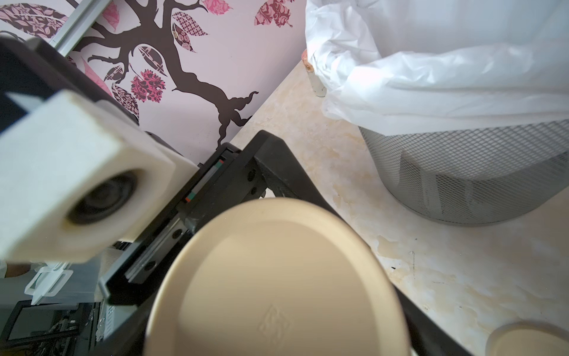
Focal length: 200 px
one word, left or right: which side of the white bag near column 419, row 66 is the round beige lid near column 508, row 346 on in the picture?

Right

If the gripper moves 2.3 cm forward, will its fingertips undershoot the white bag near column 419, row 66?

Yes

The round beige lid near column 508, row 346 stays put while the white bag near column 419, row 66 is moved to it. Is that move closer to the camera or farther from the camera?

Farther

